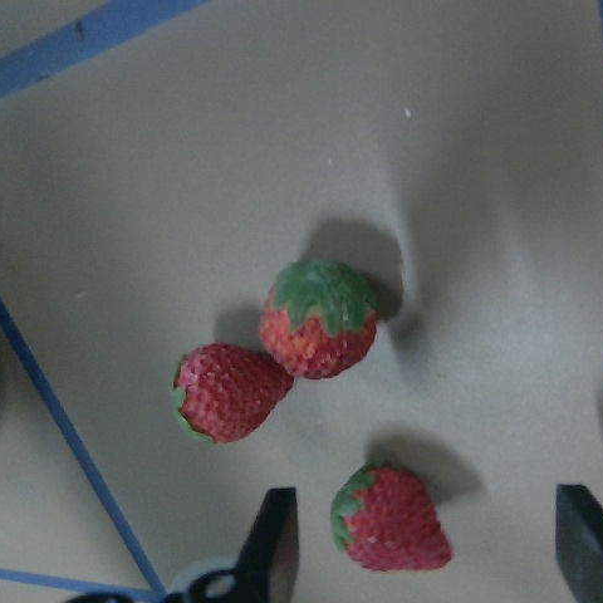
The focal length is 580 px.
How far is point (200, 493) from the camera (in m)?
0.24
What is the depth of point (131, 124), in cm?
17.1
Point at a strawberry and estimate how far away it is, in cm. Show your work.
Position in the image: (386, 526)
Edges: (332, 517), (436, 517)
Span in pixels = 436 - 332 = 104 px
Physical span: about 3.4 cm
Depth = focal length * physical span / span in pixels = 580 * 3.4 / 104 = 19.0 cm
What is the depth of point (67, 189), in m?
0.19
